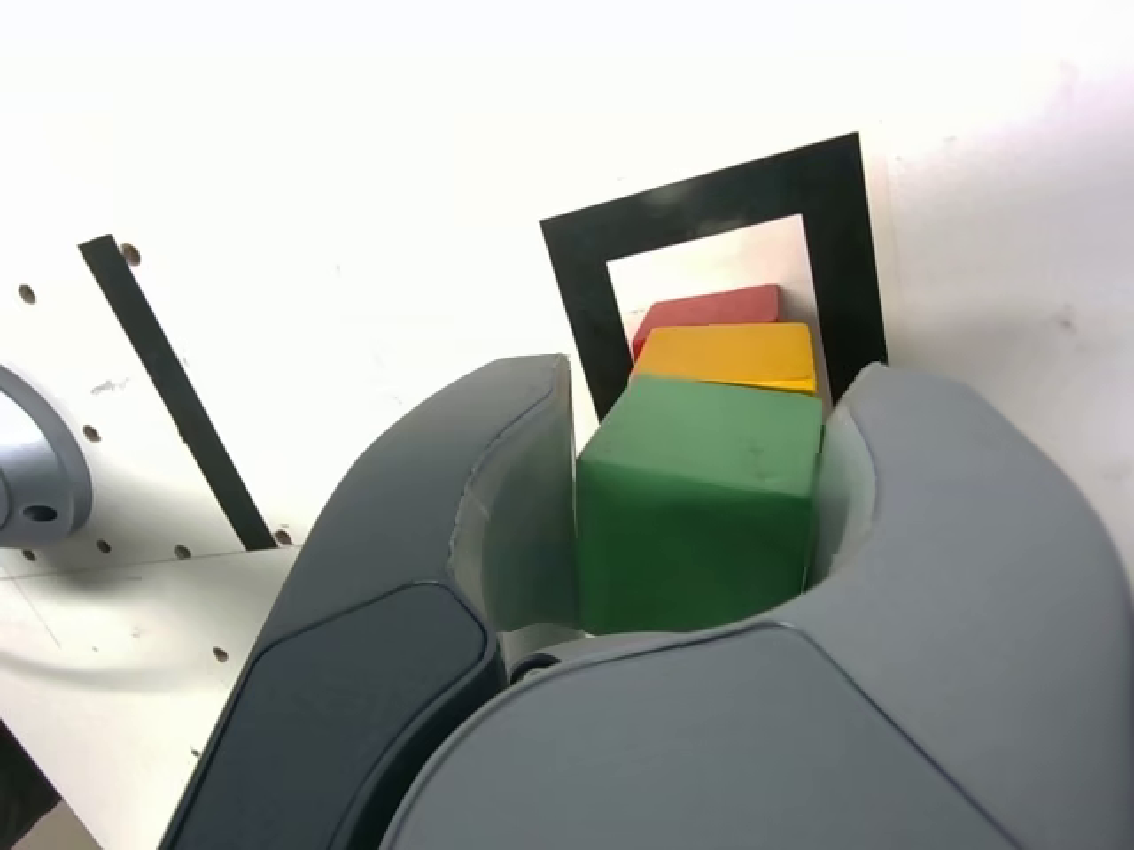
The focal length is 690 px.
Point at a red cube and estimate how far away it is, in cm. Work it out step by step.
Position in the image: (707, 312)
Opposite edges: (635, 334), (782, 294)
Span in pixels = sqrt((782 - 635)^2 + (334 - 294)^2) = 152 px
Physical span ≈ 4.6 cm
Depth = focal length * physical span / span in pixels = 690 * 4.6 / 152 = 20.9 cm
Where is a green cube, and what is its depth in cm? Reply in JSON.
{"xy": [700, 503], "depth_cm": 10.9}
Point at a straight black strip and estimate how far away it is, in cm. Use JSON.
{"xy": [167, 381], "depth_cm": 29.7}
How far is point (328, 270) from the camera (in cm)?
25.4
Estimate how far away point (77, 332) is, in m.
0.30
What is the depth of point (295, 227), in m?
0.25
